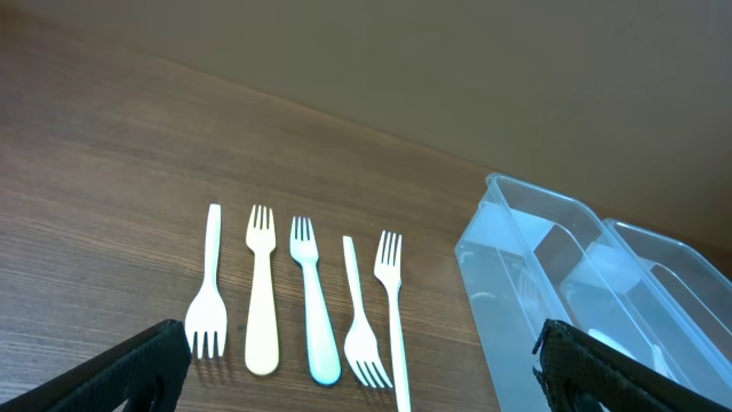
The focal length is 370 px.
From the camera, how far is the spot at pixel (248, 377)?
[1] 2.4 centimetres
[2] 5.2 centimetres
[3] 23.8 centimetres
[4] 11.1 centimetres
[3]
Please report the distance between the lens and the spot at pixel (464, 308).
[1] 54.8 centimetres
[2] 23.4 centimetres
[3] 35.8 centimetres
[3]
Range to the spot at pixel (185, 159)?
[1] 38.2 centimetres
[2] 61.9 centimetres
[1]
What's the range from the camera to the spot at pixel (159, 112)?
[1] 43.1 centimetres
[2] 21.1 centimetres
[1]
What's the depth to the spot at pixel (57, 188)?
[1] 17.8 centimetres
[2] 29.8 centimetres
[2]
